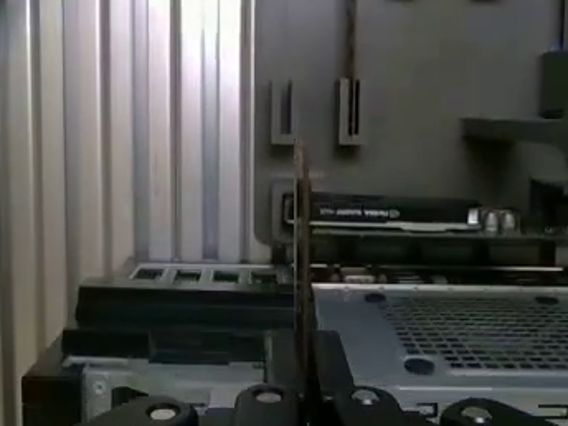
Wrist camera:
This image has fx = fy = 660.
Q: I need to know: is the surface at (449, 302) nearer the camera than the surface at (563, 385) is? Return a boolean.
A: false
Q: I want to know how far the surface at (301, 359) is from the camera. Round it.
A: about 15 centimeters
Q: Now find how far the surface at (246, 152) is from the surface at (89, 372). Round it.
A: about 18 centimeters
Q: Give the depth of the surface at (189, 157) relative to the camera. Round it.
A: about 37 centimeters
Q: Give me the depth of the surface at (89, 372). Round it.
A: about 21 centimeters
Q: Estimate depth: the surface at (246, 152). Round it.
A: about 37 centimeters
